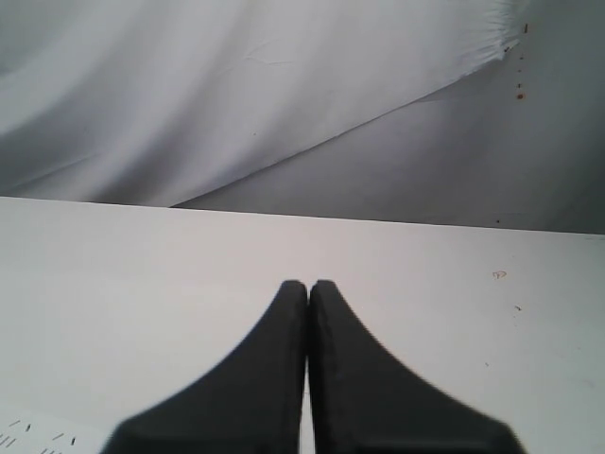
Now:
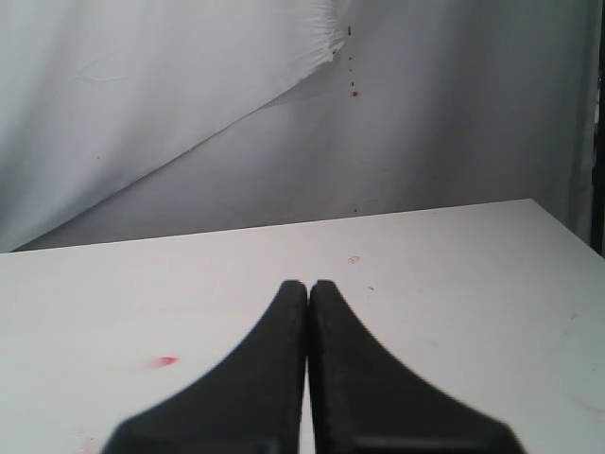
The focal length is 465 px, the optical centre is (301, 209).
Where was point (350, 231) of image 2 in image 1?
[497, 243]
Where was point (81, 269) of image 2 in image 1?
[230, 233]
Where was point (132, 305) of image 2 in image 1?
[272, 275]
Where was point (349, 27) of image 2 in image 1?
[526, 25]
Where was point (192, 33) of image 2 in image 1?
[359, 22]
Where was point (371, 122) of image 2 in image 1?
[535, 129]
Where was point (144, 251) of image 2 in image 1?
[285, 226]
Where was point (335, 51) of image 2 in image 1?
[507, 49]
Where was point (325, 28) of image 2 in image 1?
[500, 24]
